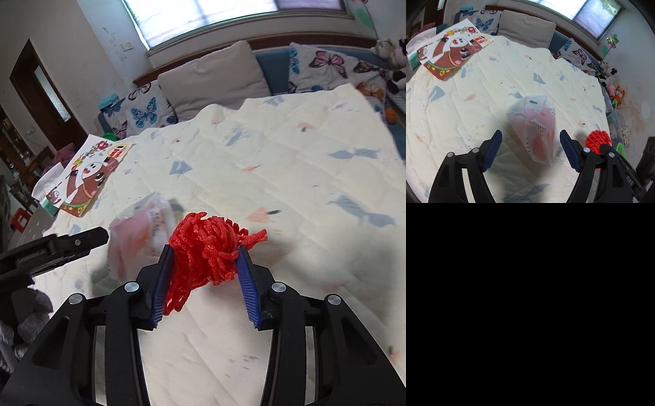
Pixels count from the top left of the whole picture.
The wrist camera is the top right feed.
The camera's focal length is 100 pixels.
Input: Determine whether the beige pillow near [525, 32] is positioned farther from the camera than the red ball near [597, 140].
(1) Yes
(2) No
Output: (1)
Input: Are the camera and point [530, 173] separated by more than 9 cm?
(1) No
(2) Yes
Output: (2)
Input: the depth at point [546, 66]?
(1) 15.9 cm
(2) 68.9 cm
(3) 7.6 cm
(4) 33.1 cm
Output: (4)
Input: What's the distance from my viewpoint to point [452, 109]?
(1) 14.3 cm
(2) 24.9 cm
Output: (1)
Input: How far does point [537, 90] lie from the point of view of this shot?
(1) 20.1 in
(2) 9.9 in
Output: (2)
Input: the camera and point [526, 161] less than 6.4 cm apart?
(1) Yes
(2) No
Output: (2)
